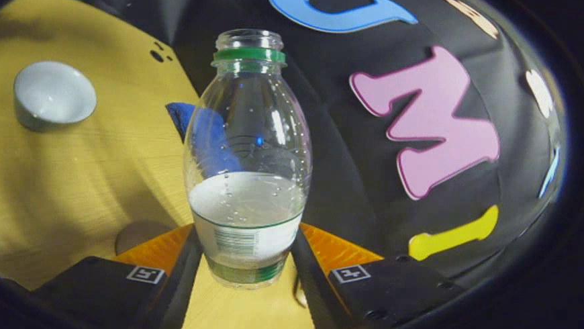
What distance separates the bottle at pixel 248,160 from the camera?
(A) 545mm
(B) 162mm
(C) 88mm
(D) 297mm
(C)
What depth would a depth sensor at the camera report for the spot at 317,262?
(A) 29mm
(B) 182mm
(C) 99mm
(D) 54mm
(C)
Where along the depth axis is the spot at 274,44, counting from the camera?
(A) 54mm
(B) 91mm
(B)
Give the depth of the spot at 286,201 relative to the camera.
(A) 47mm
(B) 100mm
(B)
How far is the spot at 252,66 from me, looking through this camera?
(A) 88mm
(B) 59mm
(A)
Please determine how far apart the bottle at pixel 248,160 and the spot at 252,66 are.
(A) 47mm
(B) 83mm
(A)
